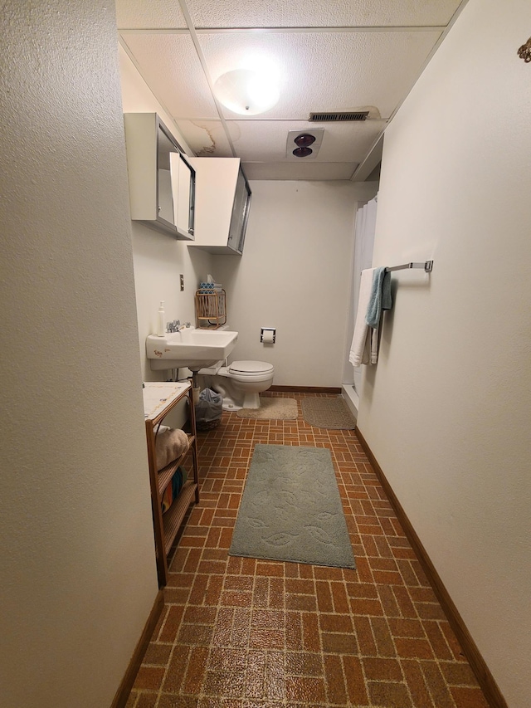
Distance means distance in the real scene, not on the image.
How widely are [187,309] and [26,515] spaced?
206 cm

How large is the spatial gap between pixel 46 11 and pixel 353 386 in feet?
10.6

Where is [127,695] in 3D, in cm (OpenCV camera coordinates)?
(-44, 108, 87)

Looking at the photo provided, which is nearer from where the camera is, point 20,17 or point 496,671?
point 20,17

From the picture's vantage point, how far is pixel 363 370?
2219 mm

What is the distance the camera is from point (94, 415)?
69cm

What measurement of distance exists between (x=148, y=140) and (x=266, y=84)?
2.48ft

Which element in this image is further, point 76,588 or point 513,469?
point 513,469

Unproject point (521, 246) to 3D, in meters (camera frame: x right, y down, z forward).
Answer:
(0.76, -0.32, 0.82)

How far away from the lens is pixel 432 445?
1.26m

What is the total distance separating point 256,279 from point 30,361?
9.37 feet

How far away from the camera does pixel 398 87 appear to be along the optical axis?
1.59 meters

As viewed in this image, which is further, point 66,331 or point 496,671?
point 496,671

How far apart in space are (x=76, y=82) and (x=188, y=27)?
3.80 feet

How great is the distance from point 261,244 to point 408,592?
3030 mm

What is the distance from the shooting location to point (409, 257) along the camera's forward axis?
1.56m

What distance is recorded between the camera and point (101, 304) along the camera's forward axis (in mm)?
696

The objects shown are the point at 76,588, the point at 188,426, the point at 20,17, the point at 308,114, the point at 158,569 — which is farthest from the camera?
the point at 188,426

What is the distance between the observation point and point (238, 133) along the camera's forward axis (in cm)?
210

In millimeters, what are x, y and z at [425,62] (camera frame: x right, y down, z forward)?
(821, -1497, 1421)

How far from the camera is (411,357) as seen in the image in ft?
4.91

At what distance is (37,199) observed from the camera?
50 centimetres

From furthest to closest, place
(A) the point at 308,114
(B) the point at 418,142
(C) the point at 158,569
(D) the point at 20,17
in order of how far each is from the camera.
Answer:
(A) the point at 308,114 > (B) the point at 418,142 > (C) the point at 158,569 > (D) the point at 20,17
